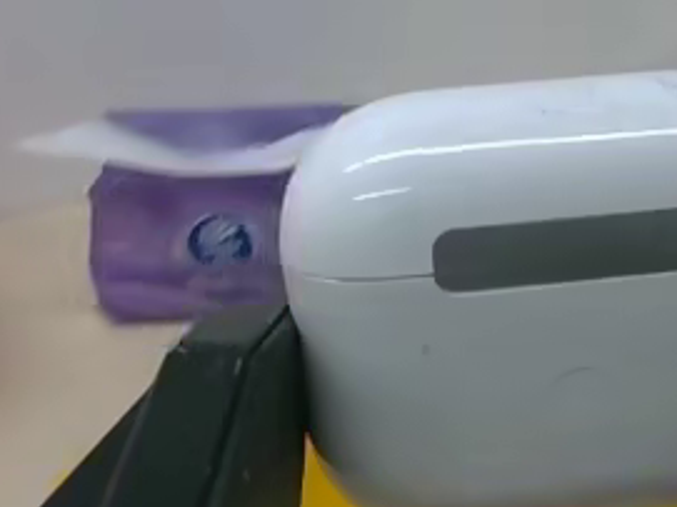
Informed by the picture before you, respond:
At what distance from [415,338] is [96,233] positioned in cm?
34.1

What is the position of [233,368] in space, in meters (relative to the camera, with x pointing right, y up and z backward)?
(-0.008, -0.009, -0.081)

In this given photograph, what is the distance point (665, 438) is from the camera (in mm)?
86

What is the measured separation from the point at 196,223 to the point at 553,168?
0.32 metres

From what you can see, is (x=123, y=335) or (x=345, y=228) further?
(x=123, y=335)

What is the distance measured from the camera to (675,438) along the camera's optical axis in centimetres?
8.6

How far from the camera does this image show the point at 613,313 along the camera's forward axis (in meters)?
0.08

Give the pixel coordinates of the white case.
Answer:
(550, 293)

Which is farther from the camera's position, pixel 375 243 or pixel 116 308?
pixel 116 308

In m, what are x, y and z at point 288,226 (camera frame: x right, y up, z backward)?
(-0.004, 0.002, -0.088)

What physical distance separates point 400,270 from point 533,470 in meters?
0.02

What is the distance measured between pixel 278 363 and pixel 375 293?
0.01 metres

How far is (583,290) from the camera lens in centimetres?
8.2

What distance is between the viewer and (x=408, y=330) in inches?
3.35

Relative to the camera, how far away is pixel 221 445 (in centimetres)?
7.1

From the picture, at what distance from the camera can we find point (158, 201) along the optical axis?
394 millimetres

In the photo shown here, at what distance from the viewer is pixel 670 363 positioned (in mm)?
83
